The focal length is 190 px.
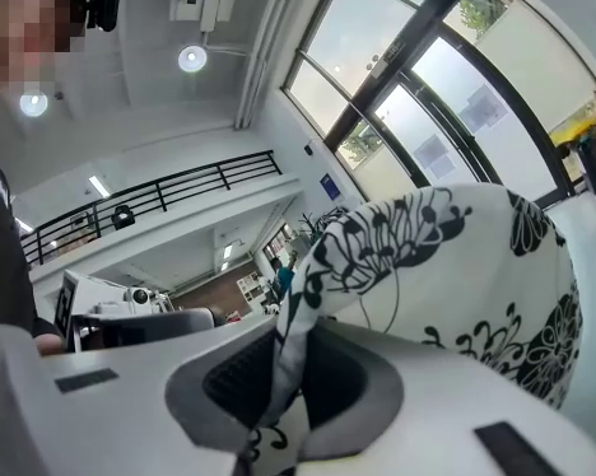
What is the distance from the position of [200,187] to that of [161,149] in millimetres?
1365

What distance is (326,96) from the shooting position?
2845 mm

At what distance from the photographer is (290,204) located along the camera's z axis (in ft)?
14.549

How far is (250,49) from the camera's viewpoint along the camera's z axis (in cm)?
273.0

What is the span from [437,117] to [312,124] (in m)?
2.194

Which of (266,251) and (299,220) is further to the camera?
(266,251)

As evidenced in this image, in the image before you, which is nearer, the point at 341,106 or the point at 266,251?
the point at 341,106

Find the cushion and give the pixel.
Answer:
[473, 267]

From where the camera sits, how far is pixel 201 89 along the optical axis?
333.7cm

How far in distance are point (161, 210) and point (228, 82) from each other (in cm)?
335.3

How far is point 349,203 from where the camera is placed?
2913 millimetres

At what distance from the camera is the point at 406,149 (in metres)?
2.268

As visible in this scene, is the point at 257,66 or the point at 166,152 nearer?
the point at 257,66

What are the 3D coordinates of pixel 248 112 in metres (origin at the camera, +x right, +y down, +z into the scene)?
(-1.123, -2.893, 3.814)

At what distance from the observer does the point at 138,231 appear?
2.408m

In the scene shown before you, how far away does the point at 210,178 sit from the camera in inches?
134.64

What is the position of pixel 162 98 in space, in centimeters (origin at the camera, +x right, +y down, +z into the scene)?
(-294.6, -298.3, 297.6)

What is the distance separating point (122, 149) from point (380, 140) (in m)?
4.858
